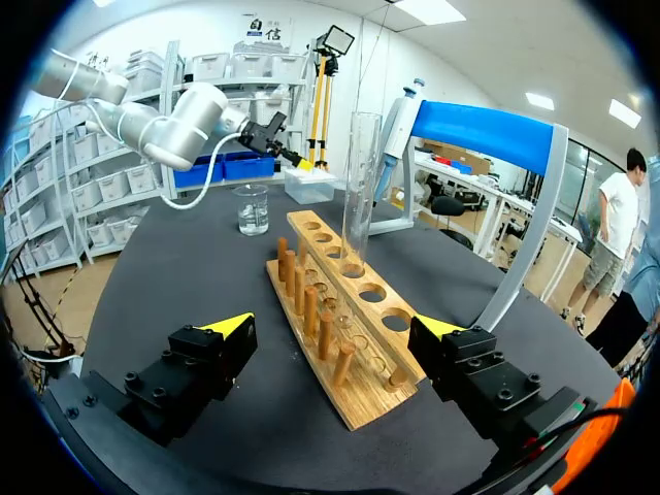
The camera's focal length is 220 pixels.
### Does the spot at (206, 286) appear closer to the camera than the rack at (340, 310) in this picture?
no

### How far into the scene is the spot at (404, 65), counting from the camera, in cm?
about 224 cm

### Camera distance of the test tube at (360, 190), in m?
about 0.15 m

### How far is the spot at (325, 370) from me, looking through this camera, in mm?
about 168 mm

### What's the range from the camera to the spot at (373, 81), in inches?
about 87 in

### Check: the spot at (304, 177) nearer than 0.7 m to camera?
yes

